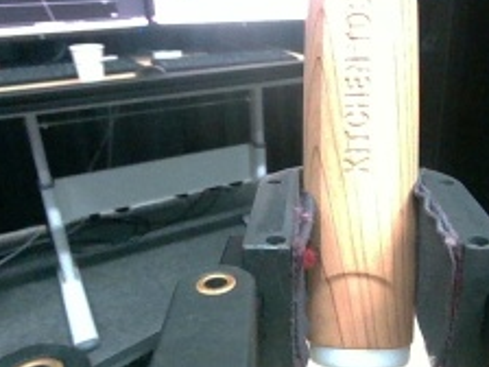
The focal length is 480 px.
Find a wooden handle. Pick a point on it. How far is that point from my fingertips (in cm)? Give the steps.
Where the fingertips would meet: at (354, 203), depth ≈ 11.2 cm
Wooden handle: at (361, 25), depth ≈ 9.9 cm
Ahead = object depth − fingertip depth = 9.9 − 11.2 = -1.3 cm
Right of the fingertips ≈ 0.0 cm
Down from the fingertips ≈ -3.8 cm
Total distance = √(ahead² + right² + down²) = √((-1.3)² + 0.0² + (-3.8)²) = 4.0 cm
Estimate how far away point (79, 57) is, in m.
1.233
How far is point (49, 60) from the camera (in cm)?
150.9
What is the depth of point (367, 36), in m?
0.099
